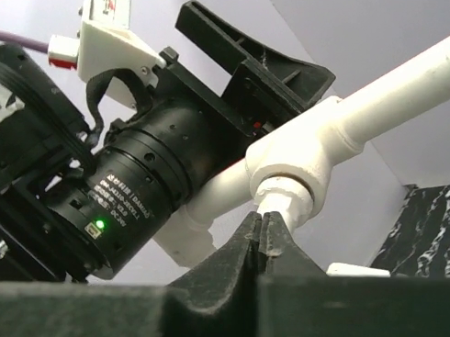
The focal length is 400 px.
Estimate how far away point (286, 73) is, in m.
0.271
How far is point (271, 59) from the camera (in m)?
0.272
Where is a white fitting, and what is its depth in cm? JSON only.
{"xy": [283, 196], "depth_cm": 17.9}
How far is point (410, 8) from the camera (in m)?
0.619
